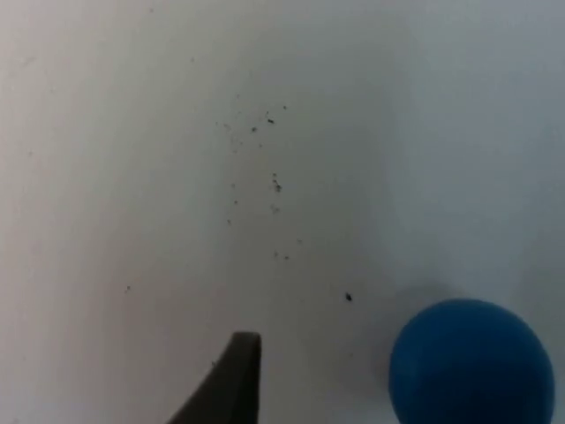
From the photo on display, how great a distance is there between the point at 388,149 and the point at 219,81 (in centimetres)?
6.0

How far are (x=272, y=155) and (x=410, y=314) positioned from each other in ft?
0.22

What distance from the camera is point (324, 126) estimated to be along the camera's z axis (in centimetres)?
17.6

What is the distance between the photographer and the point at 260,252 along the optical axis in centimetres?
17.5

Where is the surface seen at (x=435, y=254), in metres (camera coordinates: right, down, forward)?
(0.049, 0.009, 0.174)

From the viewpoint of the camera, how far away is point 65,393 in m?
0.17

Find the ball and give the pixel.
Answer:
(472,362)

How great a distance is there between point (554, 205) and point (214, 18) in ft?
0.41

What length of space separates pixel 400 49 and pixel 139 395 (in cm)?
14.0

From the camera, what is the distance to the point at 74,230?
0.576 feet

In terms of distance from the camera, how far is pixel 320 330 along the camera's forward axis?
0.569 ft

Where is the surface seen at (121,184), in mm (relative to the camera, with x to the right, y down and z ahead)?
(-52, -14, 176)

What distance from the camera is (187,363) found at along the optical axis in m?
0.17

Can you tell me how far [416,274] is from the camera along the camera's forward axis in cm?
17.3

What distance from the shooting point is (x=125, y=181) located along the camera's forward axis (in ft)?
0.58
